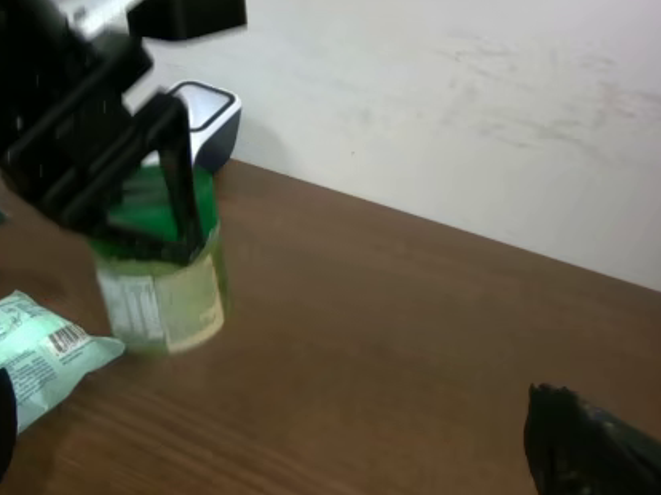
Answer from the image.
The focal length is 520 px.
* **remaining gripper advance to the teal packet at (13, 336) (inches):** 6
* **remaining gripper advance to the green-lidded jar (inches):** 5
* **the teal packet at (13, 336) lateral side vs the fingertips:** left
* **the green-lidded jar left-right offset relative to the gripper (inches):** left 2
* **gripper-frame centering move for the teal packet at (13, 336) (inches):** left 5; down 4
